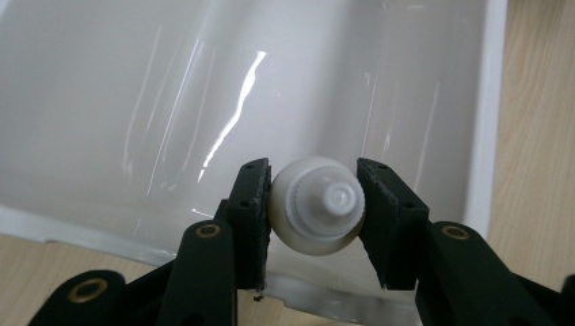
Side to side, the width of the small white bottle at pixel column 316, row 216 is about 2.7 centimetres.
